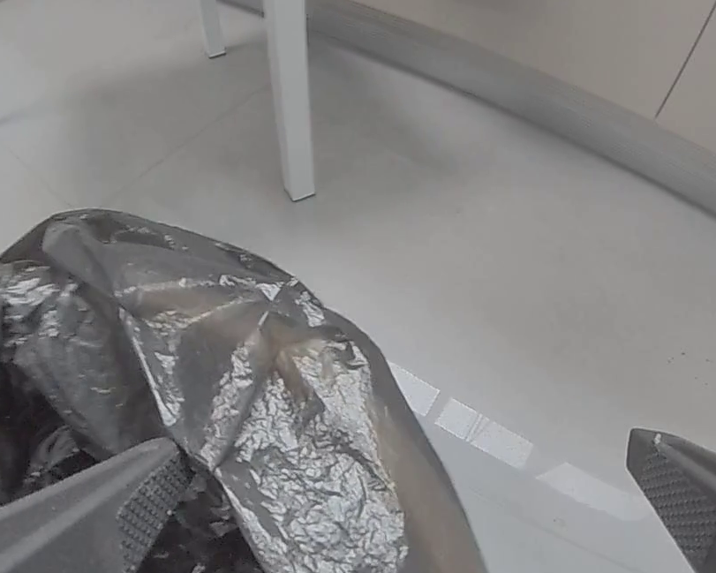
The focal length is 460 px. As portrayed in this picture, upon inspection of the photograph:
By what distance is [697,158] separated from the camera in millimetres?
460

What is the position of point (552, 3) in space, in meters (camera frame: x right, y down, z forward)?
(0.203, -0.292, 0.393)

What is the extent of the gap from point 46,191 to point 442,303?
1.518 feet

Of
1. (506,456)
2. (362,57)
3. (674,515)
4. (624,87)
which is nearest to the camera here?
(674,515)

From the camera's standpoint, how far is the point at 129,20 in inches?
27.49

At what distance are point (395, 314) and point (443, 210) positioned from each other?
14.1 centimetres

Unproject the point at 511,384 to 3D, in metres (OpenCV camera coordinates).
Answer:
(0.131, 0.087, 0.382)

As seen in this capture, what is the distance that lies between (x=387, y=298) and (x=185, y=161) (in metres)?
0.291

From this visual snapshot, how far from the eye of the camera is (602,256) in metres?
0.458

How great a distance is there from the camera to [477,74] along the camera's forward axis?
1.895ft

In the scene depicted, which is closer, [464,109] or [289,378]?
[289,378]

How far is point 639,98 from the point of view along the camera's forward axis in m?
0.412

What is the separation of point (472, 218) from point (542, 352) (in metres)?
0.164

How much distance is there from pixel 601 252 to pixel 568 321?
10.7 cm

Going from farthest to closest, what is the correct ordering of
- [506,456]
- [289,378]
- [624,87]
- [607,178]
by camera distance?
[607,178]
[624,87]
[506,456]
[289,378]

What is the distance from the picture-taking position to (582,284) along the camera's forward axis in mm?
438

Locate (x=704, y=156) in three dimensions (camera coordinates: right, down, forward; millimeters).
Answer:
(424, -146, 449)

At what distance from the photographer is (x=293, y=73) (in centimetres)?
35.3

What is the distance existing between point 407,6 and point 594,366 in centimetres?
46.5

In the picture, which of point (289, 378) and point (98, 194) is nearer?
point (289, 378)

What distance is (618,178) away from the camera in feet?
1.733

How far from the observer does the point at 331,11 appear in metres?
0.637

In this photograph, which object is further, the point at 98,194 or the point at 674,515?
the point at 98,194
